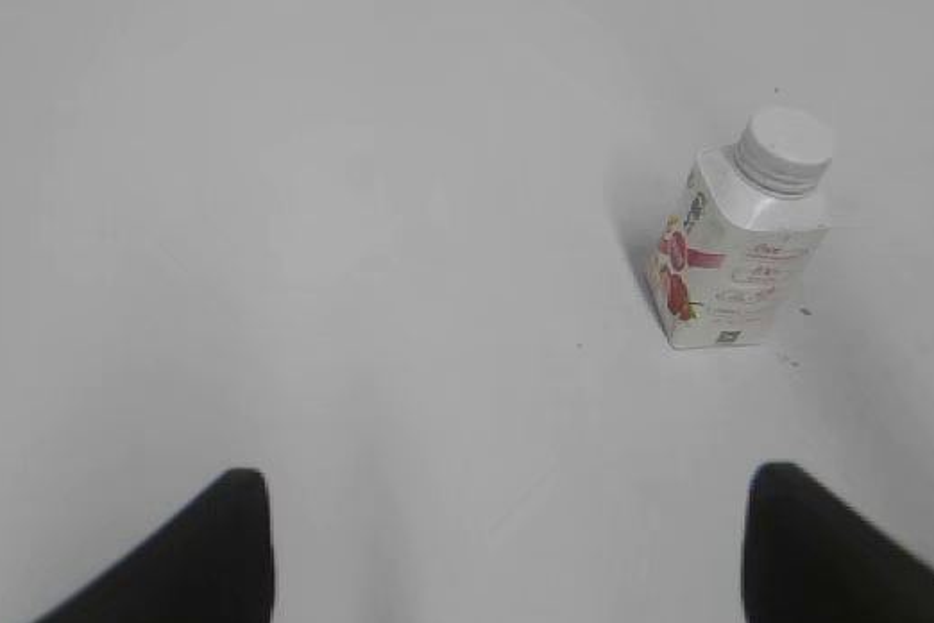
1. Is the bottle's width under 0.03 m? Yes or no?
No.
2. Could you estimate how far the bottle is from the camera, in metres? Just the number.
0.37
